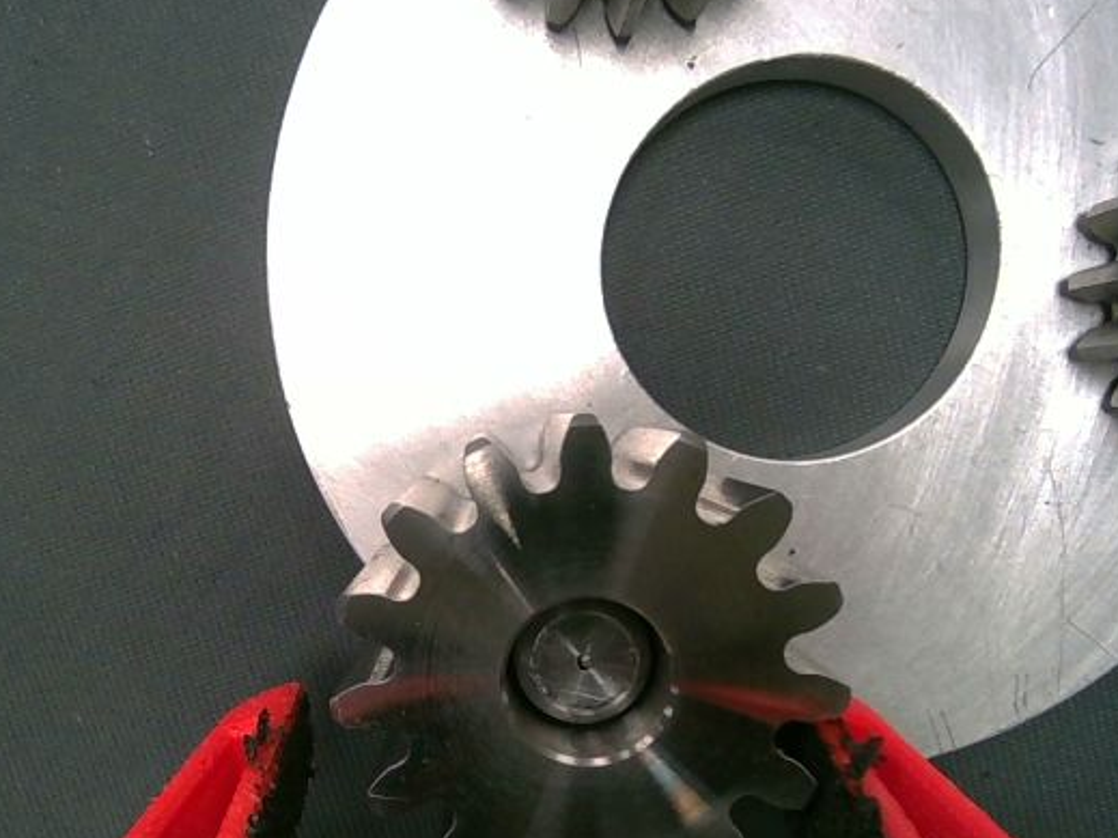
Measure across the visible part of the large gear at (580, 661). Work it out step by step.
Actual size ~ 4.3 cm
Endpoints: (360, 574), (772, 738)
Apparent size = sqrt((772 - 360)**2 + (738 - 574)**2) = 443 px
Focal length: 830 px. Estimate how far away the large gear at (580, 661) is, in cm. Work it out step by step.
Depth = focal length * actual size / apparent size = 830 * 4.3 / 443 = 8.1 cm
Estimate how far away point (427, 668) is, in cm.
7.8
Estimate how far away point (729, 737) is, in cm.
7.9
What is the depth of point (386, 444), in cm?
11.0
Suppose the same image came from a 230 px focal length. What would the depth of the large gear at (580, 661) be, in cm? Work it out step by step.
Depth = focal length * actual size / apparent size = 230 * 4.3 / 443 = 2.2 cm
